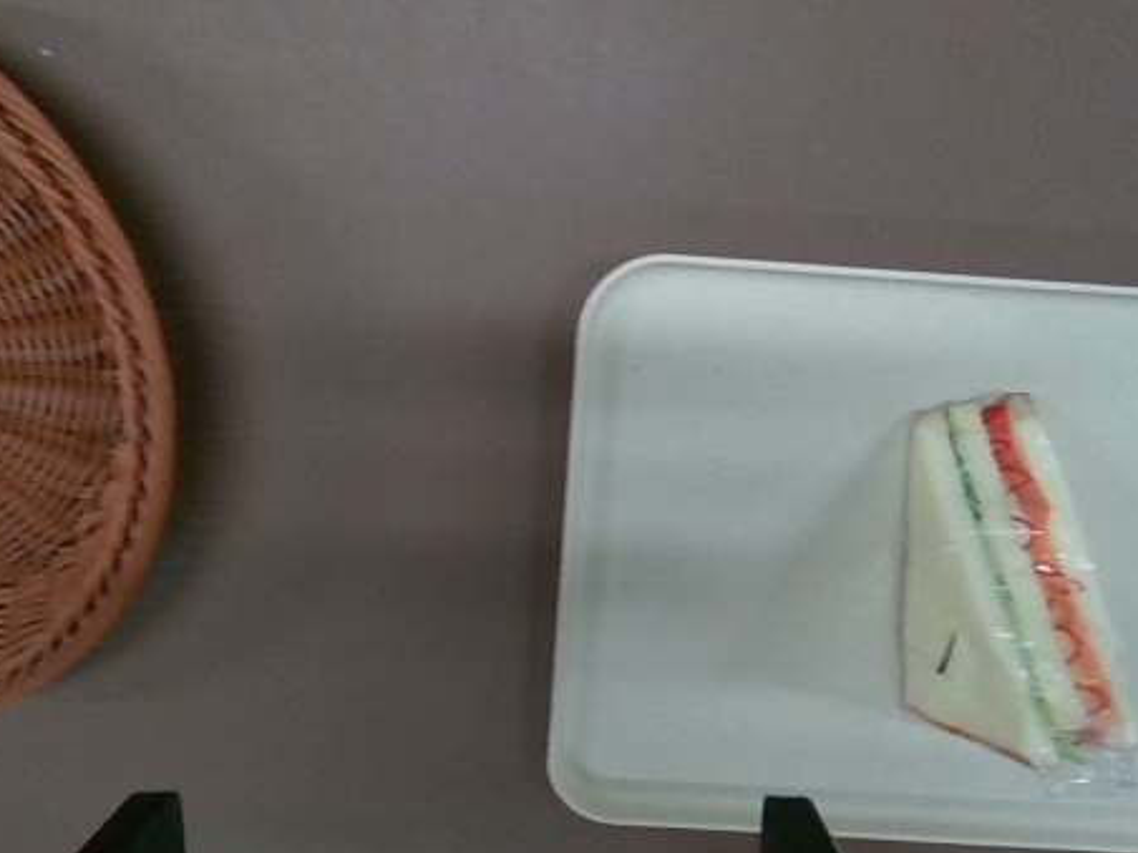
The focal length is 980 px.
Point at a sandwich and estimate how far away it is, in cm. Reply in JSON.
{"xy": [1008, 632], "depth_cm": 35.5}
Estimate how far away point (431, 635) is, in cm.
44.8
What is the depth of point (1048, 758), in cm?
34.2
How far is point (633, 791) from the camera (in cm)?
47.0
